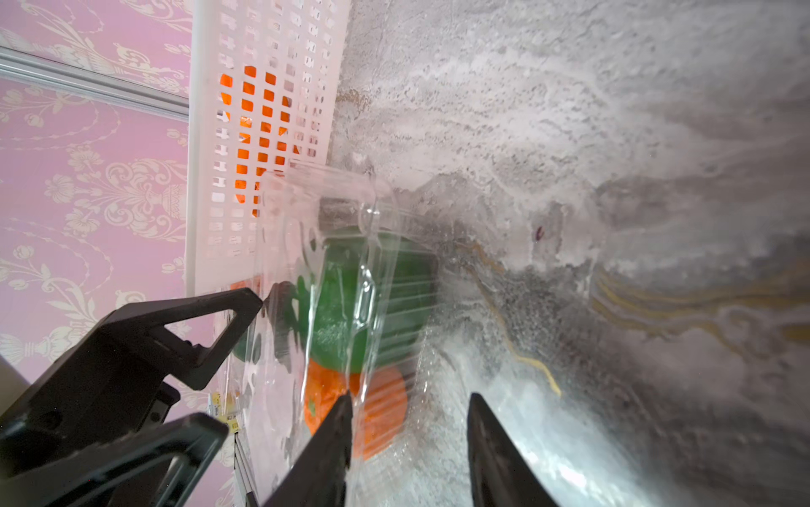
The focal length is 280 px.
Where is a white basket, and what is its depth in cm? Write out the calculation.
Position in the image: (265, 48)
Endpoints: (189, 145), (327, 149)
Span in the image = √((327 - 189)² + (149 - 145)²) = 138 px
Real span ≈ 10.6 cm
Depth = focal length · real span / span in the image = 280 · 10.6 / 138 = 21.5 cm
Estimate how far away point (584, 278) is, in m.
0.098
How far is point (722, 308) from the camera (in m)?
0.073
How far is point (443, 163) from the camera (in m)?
0.154
